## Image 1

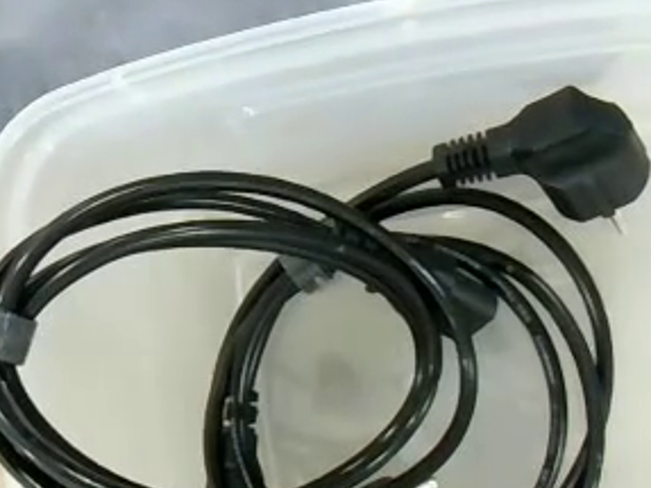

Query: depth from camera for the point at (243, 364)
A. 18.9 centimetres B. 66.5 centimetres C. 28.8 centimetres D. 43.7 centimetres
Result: C. 28.8 centimetres
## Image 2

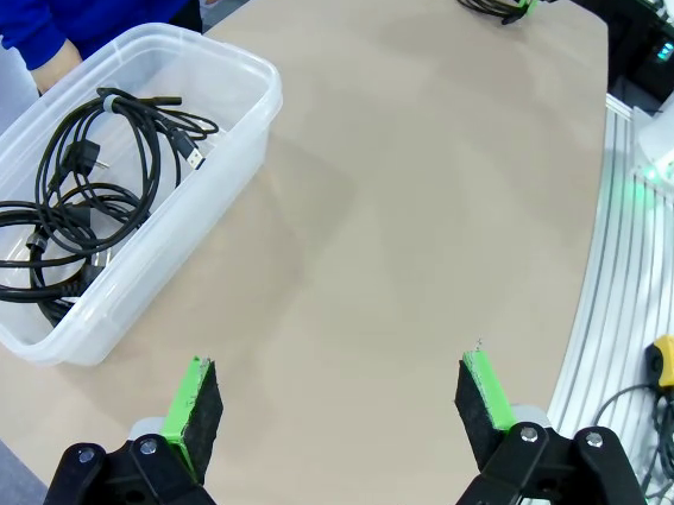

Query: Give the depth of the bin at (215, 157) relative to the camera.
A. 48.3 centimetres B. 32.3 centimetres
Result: B. 32.3 centimetres
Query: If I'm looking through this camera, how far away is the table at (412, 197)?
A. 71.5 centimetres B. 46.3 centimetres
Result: B. 46.3 centimetres
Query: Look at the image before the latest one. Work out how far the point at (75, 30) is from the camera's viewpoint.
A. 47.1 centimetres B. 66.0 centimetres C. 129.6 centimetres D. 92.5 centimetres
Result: C. 129.6 centimetres
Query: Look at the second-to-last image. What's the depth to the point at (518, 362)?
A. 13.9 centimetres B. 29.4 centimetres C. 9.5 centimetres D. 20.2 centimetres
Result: B. 29.4 centimetres
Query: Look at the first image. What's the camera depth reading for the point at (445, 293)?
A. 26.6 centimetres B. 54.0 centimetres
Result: A. 26.6 centimetres
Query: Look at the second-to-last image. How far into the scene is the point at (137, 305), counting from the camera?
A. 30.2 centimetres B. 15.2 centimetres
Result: A. 30.2 centimetres
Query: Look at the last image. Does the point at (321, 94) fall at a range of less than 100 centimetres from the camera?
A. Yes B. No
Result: A. Yes
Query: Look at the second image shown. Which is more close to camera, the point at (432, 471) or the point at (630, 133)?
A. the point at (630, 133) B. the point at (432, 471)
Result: B. the point at (432, 471)
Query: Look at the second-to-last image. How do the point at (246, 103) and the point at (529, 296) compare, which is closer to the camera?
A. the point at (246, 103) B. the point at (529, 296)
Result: A. the point at (246, 103)
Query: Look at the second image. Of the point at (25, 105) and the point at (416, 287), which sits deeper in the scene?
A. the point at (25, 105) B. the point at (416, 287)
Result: A. the point at (25, 105)
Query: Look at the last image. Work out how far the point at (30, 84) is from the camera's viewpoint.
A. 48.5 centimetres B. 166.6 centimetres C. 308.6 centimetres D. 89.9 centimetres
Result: B. 166.6 centimetres
